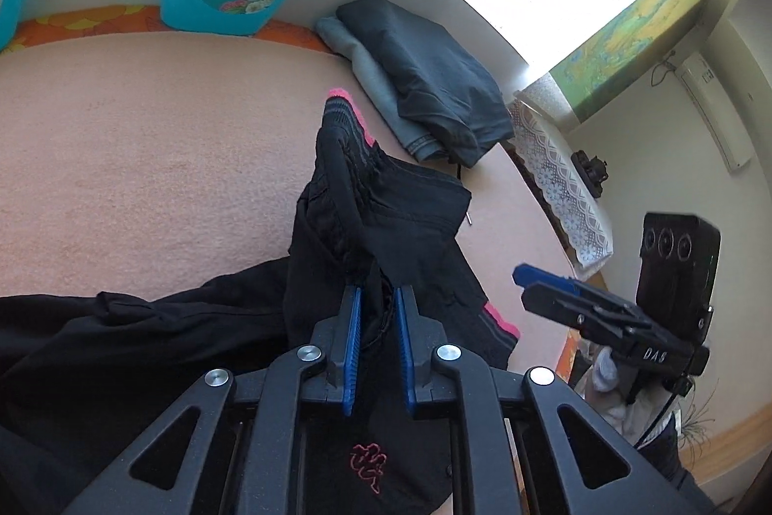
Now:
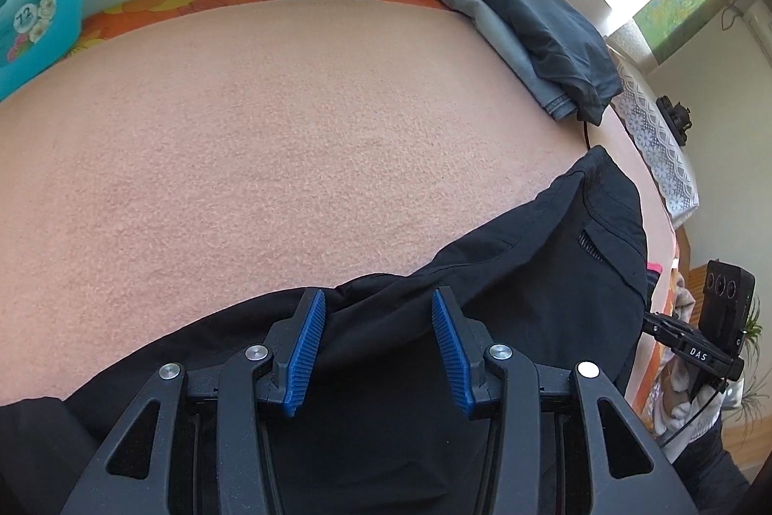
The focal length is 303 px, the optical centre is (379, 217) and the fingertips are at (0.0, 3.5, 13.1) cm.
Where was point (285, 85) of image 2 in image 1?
[128, 108]
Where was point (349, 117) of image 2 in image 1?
[167, 141]
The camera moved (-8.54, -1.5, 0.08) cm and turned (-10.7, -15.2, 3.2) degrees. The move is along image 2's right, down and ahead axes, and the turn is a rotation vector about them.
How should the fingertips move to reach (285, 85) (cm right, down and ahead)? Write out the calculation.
In image 1: (128, 108)
Lens distortion: too large to triangulate
Depth by eye ≈ 18.4 cm
Right of the camera ≈ -6.4 cm
Down from the camera ≈ -8.9 cm
Offset = (right, down, depth) - fingertips = (-6.4, -8.9, 18.4) - (0.0, 3.5, 13.1) = (-6.4, -12.4, 5.3) cm
Between the fingers? no
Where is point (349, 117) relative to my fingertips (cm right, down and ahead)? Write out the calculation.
In image 1: (167, 141)
Lens distortion: too large to triangulate
Depth by eye ≈ 19.2 cm
Right of the camera ≈ -2.0 cm
Down from the camera ≈ -6.6 cm
Offset = (right, down, depth) - fingertips = (-2.0, -6.6, 19.2) - (0.0, 3.5, 13.1) = (-2.0, -10.1, 6.1) cm
Between the fingers? no
